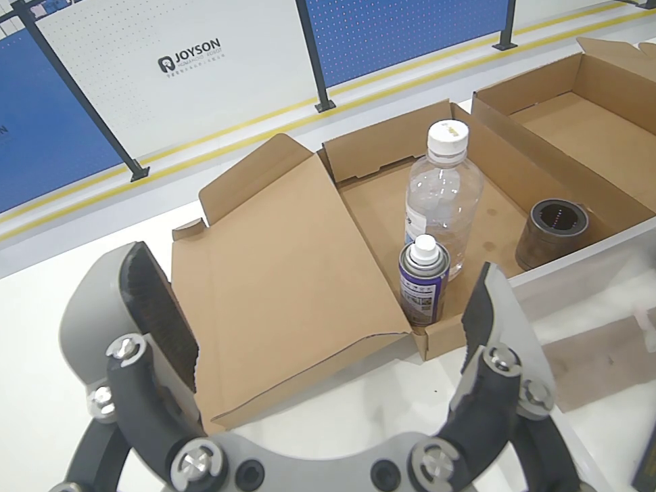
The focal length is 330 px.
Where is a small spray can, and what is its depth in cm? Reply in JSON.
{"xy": [424, 261], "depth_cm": 27.4}
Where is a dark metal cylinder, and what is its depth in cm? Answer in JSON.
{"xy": [556, 224], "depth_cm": 32.8}
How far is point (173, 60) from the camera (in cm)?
198.6
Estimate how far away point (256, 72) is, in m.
2.160
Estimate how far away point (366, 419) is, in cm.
30.2
